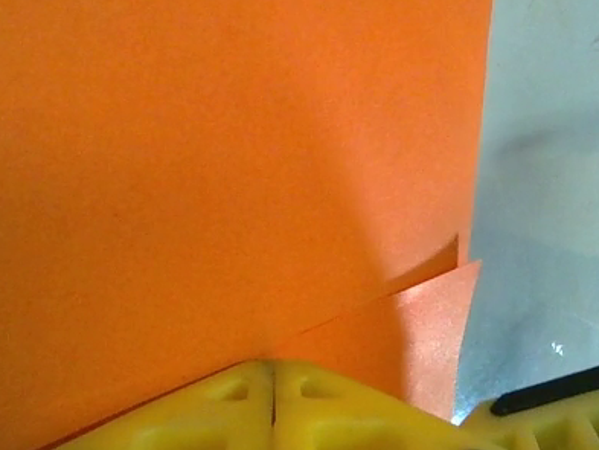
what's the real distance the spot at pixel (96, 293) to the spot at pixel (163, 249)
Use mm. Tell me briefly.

approx 10 millimeters

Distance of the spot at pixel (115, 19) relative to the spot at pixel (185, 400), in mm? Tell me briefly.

approx 48 millimeters

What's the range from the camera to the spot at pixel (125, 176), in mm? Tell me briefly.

Looks like 69 millimeters.

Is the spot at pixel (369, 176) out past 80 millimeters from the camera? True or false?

True

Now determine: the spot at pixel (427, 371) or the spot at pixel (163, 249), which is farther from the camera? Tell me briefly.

The spot at pixel (427, 371), by depth.

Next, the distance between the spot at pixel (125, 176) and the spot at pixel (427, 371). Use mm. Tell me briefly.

It comes to 91 millimeters.

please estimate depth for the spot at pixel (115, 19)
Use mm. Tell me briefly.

63 millimeters from the camera.

